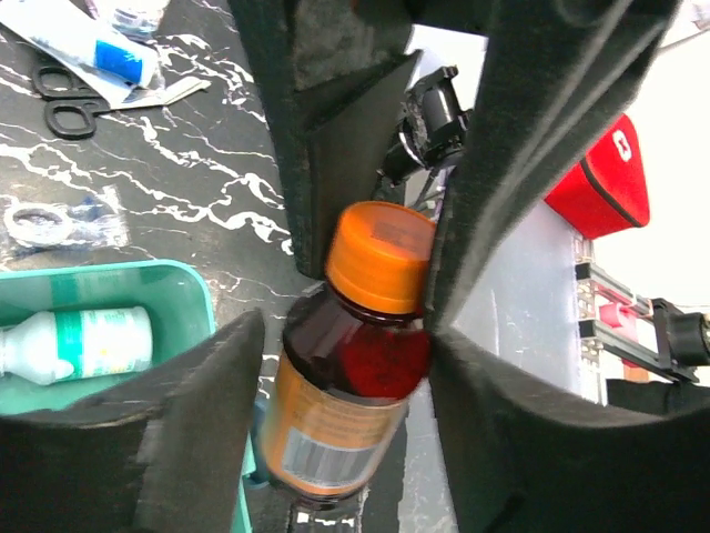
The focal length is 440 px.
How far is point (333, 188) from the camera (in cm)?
11.0
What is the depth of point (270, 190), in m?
0.433
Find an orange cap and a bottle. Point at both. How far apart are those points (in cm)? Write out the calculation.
Orange cap: at (381, 250), depth ≈ 9.8 cm
Bottle: at (353, 363), depth ≈ 11.1 cm
Difference across the image ≈ 2.9 cm
Depth difference = 11.1 - 9.8 = 1.3 cm
Straight-line distance = sqrt(difference across the image^2 + depth difference^2) = sqrt(2.9^2 + 1.3^2) = 3.2 cm
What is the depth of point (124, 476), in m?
0.058
